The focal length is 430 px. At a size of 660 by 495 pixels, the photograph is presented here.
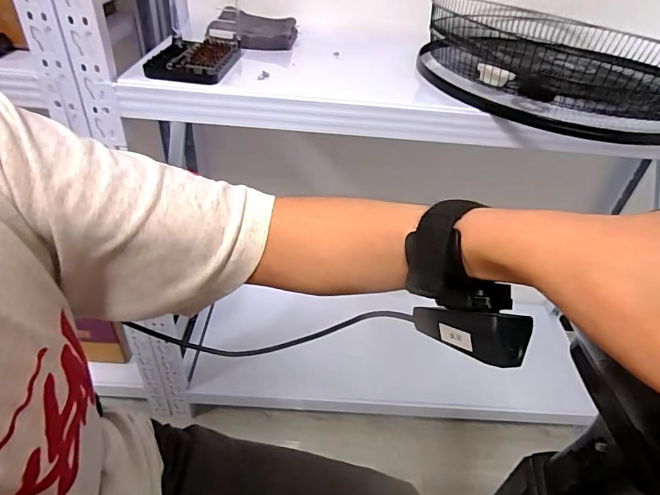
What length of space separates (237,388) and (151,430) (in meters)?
0.590

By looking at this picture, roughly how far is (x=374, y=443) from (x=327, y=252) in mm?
1023

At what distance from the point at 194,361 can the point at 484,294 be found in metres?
1.050

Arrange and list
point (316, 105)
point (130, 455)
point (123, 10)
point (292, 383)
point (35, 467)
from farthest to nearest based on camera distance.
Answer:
point (292, 383) → point (123, 10) → point (316, 105) → point (130, 455) → point (35, 467)

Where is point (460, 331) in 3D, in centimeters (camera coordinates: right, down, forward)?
(7.7, 5.0, 25.6)

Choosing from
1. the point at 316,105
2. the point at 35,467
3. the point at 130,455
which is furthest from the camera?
the point at 316,105

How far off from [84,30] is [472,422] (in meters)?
1.234

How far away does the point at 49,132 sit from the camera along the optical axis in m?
0.267

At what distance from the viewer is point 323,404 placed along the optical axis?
111.7cm

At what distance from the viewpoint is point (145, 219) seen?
282 millimetres

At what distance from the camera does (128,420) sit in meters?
0.536

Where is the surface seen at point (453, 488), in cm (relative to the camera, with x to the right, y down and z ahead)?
(31.0, 60.5, 107.6)

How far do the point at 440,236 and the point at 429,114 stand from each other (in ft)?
1.458

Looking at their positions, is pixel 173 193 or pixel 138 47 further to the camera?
pixel 138 47

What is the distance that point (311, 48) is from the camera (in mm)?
883

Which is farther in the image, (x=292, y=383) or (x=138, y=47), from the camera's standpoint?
(x=292, y=383)

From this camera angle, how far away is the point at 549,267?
0.188m

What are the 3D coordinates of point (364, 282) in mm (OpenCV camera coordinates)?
(24, 24, 295)

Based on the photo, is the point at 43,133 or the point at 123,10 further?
the point at 123,10

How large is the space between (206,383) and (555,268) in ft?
3.563

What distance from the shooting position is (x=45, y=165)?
251mm

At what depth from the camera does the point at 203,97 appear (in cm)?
62.1

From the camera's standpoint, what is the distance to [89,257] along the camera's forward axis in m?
0.291
